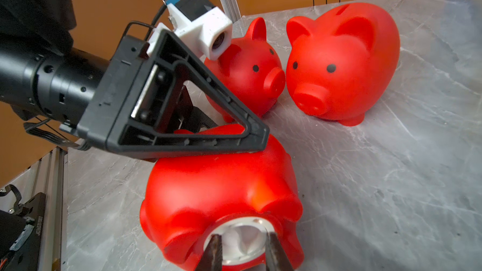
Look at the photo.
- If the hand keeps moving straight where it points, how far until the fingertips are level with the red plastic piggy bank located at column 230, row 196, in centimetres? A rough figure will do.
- ~1 centimetre.
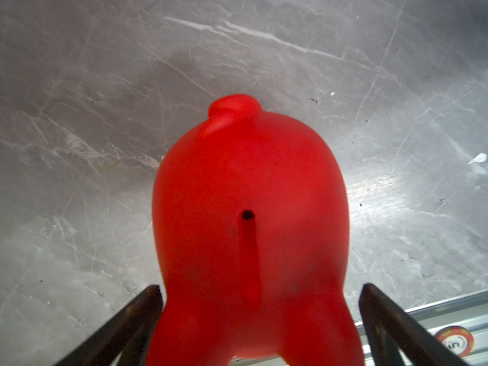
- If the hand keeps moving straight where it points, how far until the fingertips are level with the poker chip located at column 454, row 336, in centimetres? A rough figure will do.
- ~5 centimetres.
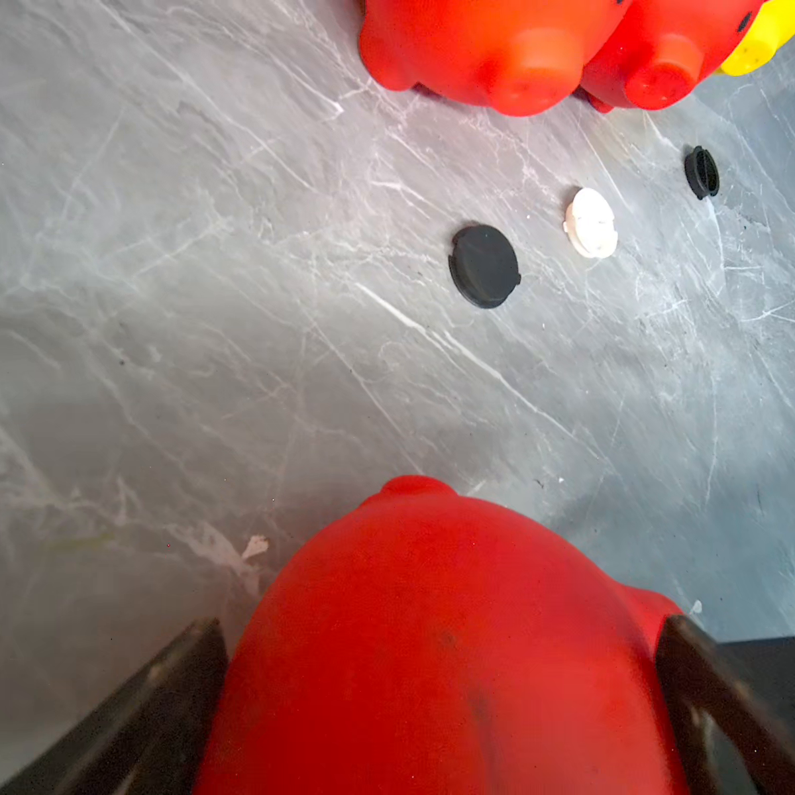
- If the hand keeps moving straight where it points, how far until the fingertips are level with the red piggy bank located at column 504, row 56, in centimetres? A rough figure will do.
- ~12 centimetres.
